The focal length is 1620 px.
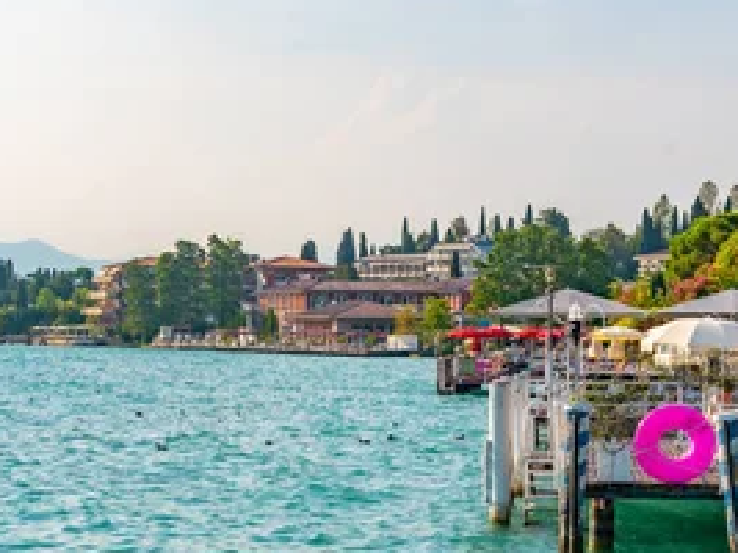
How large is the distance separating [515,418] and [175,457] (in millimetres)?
18821

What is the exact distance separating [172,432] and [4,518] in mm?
25628

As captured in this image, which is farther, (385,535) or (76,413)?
(76,413)

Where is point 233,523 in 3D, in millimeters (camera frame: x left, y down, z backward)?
(2475, 4517, -29615)

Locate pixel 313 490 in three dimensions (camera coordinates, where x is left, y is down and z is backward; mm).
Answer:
(1215, 4696, -35581)

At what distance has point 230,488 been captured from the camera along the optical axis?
36.4m

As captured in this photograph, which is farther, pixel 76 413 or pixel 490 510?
pixel 76 413

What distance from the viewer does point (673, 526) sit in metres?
27.2

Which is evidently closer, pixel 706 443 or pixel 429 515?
pixel 706 443

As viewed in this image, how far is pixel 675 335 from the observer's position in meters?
30.6

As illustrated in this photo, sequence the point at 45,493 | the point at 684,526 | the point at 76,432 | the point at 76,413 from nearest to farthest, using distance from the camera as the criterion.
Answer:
the point at 684,526 → the point at 45,493 → the point at 76,432 → the point at 76,413

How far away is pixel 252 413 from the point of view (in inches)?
2736

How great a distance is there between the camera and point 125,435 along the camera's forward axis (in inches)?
2146

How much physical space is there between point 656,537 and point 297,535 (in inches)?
244

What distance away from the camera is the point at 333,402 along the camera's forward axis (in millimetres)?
79697

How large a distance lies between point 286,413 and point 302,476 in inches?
1205

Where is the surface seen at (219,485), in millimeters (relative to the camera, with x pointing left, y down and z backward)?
(3422, 4780, -37133)

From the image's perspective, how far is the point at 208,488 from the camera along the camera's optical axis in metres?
36.5

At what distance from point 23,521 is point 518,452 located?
917cm

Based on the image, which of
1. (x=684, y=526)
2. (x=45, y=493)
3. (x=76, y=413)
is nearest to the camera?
(x=684, y=526)

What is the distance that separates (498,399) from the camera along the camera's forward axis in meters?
25.9

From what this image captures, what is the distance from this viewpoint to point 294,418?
64912 millimetres

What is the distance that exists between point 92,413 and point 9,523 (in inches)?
1573
